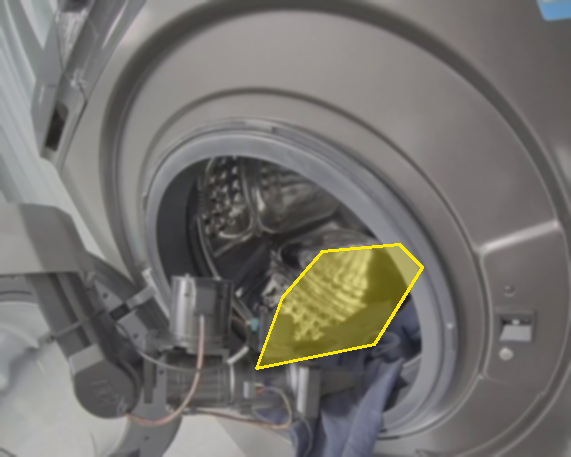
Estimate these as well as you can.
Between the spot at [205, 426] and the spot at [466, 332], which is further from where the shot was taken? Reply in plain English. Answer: The spot at [205, 426] lies farther out.
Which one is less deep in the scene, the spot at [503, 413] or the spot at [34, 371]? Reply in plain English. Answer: The spot at [503, 413], I think.
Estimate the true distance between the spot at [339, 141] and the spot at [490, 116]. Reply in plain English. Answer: It comes to 73 mm.
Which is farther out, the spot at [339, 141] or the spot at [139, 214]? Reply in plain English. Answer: The spot at [139, 214] is further.
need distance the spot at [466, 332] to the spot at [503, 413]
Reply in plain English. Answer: The distance is about 74 mm.
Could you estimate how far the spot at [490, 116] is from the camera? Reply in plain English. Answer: 107 mm.
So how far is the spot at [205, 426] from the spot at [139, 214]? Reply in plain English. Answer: Just about 732 mm.
